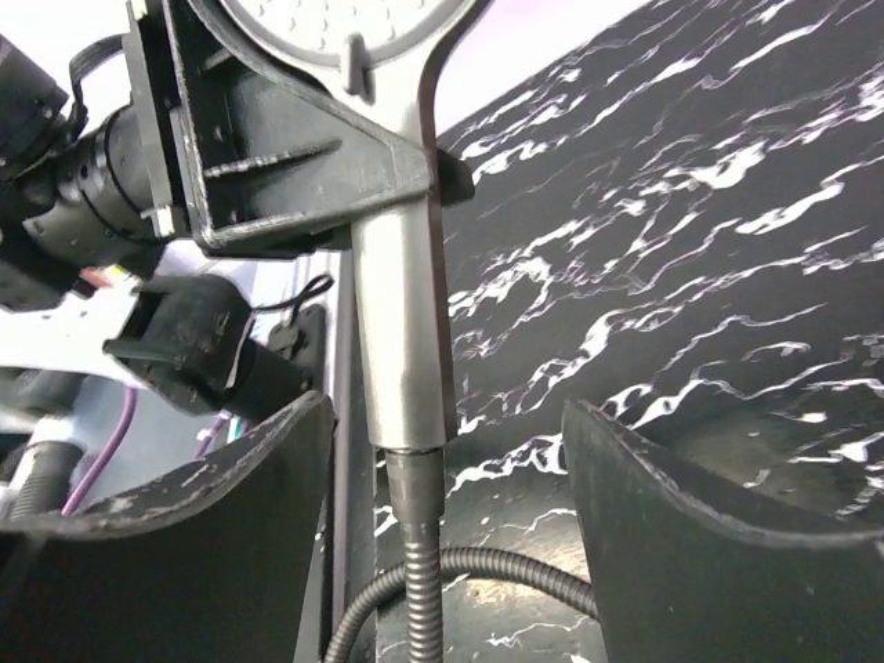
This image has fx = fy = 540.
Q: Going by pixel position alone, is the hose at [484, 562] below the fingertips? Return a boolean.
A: True
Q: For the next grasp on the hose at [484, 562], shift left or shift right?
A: Right
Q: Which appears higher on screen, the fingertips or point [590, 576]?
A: The fingertips
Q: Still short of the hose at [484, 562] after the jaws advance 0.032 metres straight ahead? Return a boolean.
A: False
